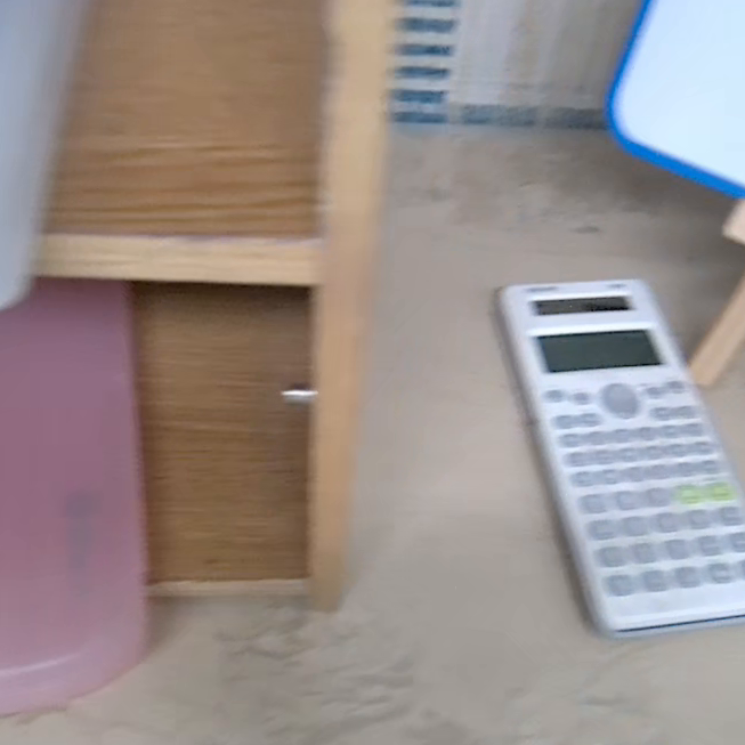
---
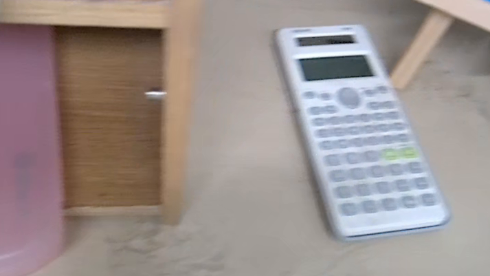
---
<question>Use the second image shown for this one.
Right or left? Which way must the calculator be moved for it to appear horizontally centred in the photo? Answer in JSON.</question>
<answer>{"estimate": "left"}</answer>
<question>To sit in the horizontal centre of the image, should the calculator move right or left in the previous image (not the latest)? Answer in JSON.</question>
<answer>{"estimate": "left"}</answer>
